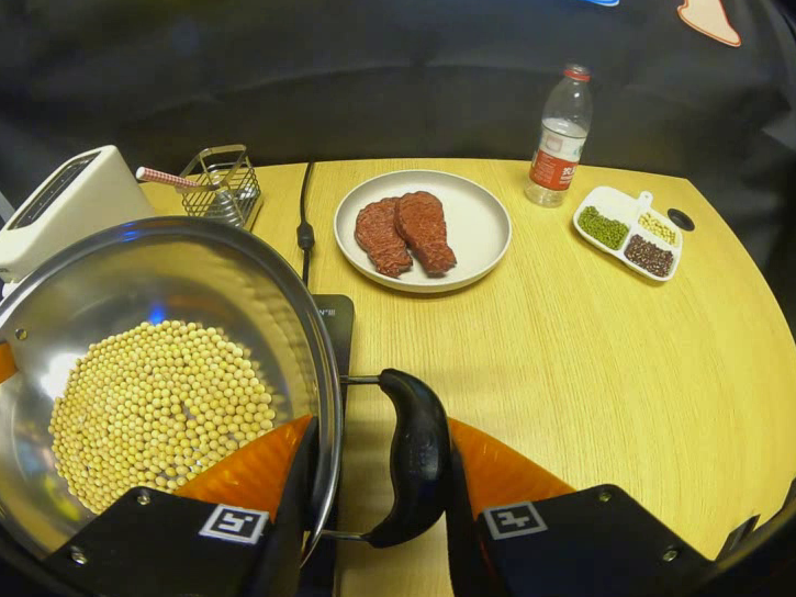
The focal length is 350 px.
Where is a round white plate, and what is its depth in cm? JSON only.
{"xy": [475, 215], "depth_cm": 42.6}
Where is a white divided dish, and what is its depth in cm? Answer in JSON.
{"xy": [616, 206], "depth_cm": 40.9}
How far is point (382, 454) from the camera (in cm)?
25.3
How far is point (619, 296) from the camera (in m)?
0.330
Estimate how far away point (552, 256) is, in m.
0.382
